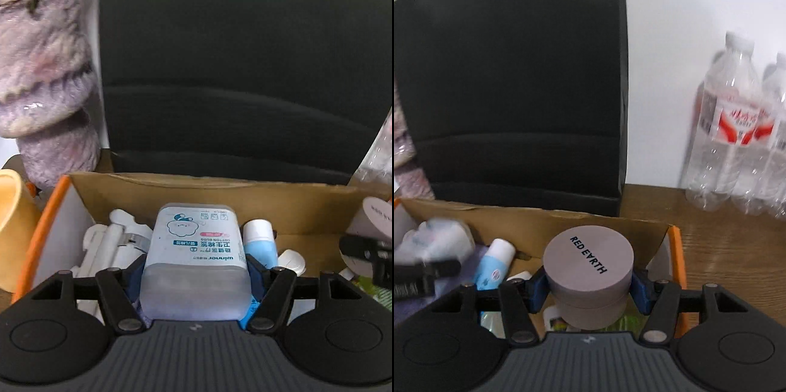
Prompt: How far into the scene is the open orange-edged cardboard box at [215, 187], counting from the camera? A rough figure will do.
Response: around 166 mm

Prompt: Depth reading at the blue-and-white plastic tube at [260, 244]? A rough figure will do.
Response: around 176 mm

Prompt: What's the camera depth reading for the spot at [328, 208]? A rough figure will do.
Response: around 186 mm

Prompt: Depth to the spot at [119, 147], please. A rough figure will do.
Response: around 188 mm

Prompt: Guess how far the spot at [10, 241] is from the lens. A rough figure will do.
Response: around 122 mm

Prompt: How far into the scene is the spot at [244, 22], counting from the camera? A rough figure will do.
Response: around 112 mm

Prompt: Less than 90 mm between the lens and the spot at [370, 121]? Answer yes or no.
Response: no

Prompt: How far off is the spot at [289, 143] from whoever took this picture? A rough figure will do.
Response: around 180 mm

